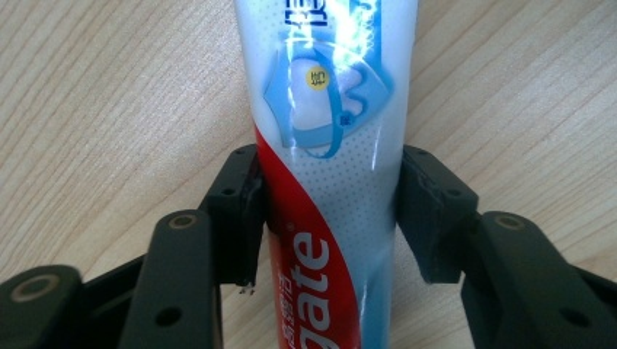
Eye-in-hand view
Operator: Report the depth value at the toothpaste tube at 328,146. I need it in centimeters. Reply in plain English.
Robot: In this image, the depth of the toothpaste tube at 328,146 is roughly 7.2 centimeters.
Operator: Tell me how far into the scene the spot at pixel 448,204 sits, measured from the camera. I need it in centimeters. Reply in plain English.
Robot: From the viewpoint of this photo, the spot at pixel 448,204 is 6.9 centimeters away.
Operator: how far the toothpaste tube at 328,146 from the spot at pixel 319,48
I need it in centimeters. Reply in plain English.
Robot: distance from the toothpaste tube at 328,146 to the spot at pixel 319,48 is roughly 2.1 centimeters
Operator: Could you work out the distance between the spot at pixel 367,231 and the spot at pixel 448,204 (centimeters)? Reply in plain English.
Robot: In the real scene, the spot at pixel 367,231 and the spot at pixel 448,204 are separated by 2.0 centimeters, point to point.
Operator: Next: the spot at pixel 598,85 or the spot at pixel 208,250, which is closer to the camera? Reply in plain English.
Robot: Weighing the spot at pixel 598,85 against the spot at pixel 208,250 for camera distance, the nearer is the spot at pixel 208,250.
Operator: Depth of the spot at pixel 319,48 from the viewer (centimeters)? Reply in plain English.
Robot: From the viewpoint of this photo, the spot at pixel 319,48 is 6.7 centimeters away.
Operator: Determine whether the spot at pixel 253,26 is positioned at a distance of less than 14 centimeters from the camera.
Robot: yes
